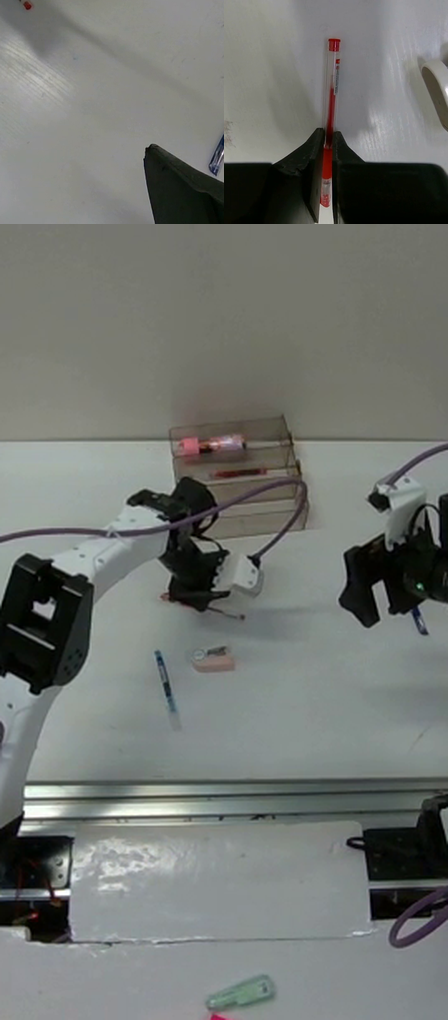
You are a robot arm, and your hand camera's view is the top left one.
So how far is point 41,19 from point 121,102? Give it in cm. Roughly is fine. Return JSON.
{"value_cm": 14}

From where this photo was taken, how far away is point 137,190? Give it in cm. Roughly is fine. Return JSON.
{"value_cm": 38}

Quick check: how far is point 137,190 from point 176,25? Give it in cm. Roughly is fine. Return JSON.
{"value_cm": 21}

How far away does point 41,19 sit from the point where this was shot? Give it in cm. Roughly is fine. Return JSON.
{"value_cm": 38}

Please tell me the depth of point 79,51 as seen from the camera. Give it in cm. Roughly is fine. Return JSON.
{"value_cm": 38}

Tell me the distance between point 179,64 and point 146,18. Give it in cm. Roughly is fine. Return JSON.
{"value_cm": 7}

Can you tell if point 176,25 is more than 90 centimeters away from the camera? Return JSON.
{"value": false}

